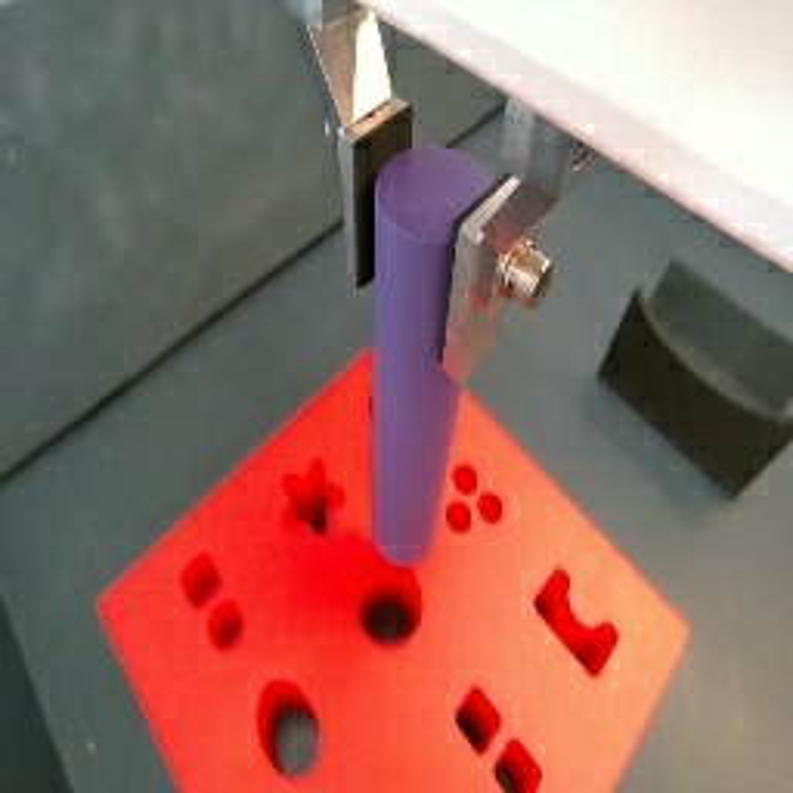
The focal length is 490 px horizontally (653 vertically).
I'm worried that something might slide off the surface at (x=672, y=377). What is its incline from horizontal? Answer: Roughly 90 deg
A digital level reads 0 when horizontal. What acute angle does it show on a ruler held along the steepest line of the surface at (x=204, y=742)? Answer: Roughly 1 deg
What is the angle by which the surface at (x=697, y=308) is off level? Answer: Roughly 53 deg
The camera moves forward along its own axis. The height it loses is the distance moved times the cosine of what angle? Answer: Roughly 37 deg
